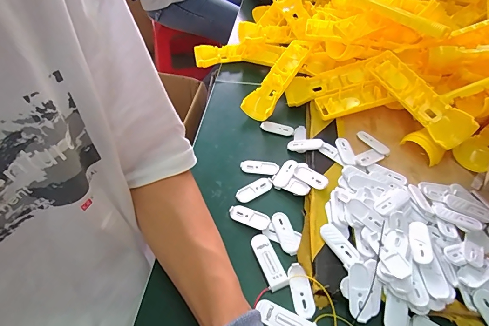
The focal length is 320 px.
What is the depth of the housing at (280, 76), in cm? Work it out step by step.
Edge pixels: (310, 43), (249, 116)
True span ≈ 15.4 cm
Apparent span = √((310 − 249)² + (116 − 43)²) = 95 px
Depth = focal length × true span ÷ apparent span = 320 × 15.4 ÷ 95 = 51.9 cm
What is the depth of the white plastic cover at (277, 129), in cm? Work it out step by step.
Edge pixels: (260, 124), (294, 132)
True span ≈ 5.2 cm
Apparent span = √((294 − 260)² + (132 − 124)²) = 35 px
Depth = focal length × true span ÷ apparent span = 320 × 5.2 ÷ 35 = 47.5 cm
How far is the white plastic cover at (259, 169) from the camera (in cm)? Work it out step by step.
Edge pixels: (239, 165), (279, 170)
True span ≈ 5.2 cm
Apparent span = √((279 − 239)² + (170 − 165)²) = 40 px
Depth = focal length × true span ÷ apparent span = 320 × 5.2 ÷ 40 = 41.6 cm
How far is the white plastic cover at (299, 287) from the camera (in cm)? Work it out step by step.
Edge pixels: (294, 262), (308, 319)
True span ≈ 5.8 cm
Apparent span = √((308 − 294)² + (319 − 262)²) = 59 px
Depth = focal length × true span ÷ apparent span = 320 × 5.8 ÷ 59 = 31.5 cm
